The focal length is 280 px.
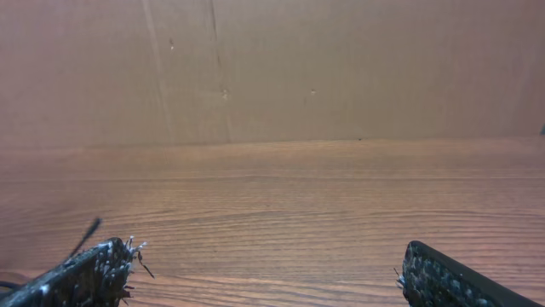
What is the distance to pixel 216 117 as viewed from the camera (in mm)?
634

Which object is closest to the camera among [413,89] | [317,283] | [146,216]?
[317,283]

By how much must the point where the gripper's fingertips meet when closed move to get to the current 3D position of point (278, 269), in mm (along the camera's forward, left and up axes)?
(218, -9, -98)

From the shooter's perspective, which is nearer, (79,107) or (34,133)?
(79,107)

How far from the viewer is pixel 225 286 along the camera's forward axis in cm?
29.8

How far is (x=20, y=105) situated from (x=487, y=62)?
41.13 inches

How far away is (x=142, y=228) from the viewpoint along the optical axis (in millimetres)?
394

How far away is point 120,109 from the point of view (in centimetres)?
65.2

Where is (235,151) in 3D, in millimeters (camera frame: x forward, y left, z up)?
(607, 76, 1)

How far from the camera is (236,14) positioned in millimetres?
542

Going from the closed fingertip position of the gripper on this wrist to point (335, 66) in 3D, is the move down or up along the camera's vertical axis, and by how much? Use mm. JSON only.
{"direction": "up", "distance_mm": 209}

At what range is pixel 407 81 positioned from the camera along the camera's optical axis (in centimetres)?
55.7

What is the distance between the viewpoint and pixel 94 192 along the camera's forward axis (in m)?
0.49

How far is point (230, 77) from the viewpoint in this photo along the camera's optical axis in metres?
0.59

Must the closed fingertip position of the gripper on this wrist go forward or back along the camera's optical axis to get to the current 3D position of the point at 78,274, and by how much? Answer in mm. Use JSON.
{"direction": "back", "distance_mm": 26}

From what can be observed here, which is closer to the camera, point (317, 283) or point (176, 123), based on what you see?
point (317, 283)

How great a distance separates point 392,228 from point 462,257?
7.8 centimetres

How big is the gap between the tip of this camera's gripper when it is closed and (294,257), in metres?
0.25

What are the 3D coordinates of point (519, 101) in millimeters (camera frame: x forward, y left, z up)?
(549, -499, 102)

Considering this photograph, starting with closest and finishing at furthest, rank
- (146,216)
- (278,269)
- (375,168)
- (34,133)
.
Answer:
(278,269) → (146,216) → (375,168) → (34,133)

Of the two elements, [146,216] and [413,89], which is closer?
[146,216]

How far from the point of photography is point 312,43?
0.55 m

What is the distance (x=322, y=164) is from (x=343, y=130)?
131 mm

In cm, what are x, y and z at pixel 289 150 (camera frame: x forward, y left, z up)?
(58.9, -4.2, 0.3)

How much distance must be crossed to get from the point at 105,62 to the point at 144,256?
1.542 ft

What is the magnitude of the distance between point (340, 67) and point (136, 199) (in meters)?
0.46

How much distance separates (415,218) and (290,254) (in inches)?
6.98
